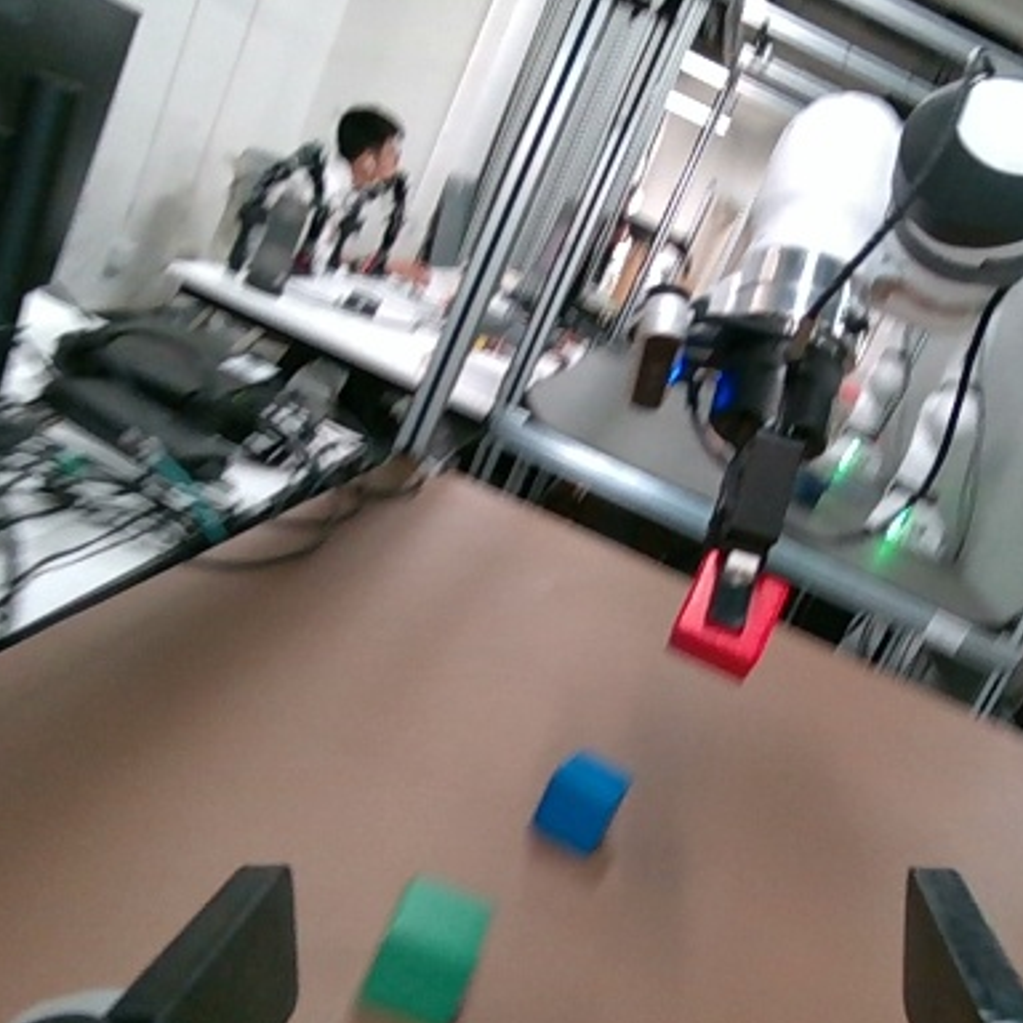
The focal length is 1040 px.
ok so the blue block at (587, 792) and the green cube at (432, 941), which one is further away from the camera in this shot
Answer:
That's the blue block.
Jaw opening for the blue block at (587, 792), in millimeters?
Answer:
Just about 49 mm.
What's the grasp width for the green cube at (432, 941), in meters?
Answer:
My estimate is 0.048 m.
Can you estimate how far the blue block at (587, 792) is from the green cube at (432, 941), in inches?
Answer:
About 8.7 in apart.
